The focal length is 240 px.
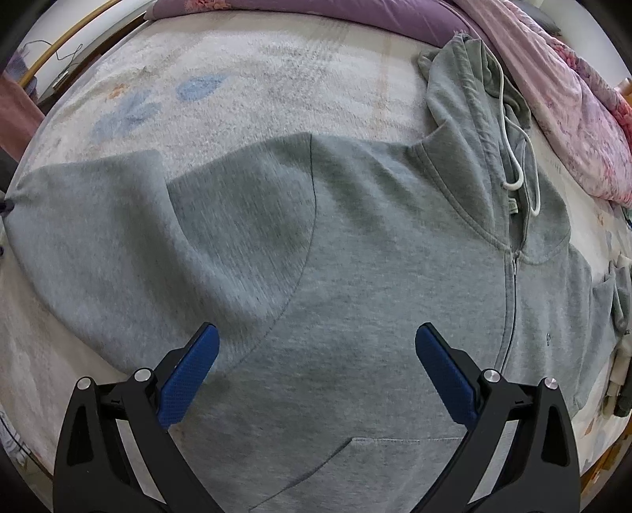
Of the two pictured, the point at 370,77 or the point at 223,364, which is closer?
the point at 223,364

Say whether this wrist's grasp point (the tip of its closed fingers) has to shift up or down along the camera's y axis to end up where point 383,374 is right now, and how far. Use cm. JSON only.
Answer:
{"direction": "down", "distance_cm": 4.5}

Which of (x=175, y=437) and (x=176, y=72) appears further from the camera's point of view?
(x=176, y=72)

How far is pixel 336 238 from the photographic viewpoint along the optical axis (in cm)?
17.3

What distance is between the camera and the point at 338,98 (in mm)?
229

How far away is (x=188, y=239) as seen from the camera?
0.159 meters

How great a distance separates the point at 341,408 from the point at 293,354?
0.054 metres

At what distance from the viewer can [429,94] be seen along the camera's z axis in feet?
0.750

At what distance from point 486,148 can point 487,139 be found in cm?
1.7

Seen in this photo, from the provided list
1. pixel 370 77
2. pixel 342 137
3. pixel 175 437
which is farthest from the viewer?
pixel 370 77

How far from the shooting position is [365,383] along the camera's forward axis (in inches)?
5.86

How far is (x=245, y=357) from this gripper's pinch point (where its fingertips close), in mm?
59

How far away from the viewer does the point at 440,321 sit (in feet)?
0.533

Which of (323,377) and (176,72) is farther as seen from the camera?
(176,72)

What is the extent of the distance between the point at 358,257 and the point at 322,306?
44mm

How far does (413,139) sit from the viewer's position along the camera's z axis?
0.225m

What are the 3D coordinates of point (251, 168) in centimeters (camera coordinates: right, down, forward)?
(-5.0, -6.9, 17.6)

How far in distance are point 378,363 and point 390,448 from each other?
0.264 ft

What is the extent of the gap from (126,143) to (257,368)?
265 millimetres

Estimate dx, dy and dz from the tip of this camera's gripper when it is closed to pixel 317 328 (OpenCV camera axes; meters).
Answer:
(0.000, 0.009, 0.023)

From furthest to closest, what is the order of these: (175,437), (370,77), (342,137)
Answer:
1. (370,77)
2. (342,137)
3. (175,437)

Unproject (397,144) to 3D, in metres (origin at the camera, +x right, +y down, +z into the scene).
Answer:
(0.077, -0.106, 0.202)

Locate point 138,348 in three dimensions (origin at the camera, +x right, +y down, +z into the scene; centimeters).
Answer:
(-13.2, 6.8, 13.5)

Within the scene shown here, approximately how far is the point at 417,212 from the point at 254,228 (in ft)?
0.420

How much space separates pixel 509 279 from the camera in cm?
17.6

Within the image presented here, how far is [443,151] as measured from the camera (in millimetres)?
194

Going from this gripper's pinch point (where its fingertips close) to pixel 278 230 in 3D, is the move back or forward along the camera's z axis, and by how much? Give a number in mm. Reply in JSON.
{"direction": "forward", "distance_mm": 39}
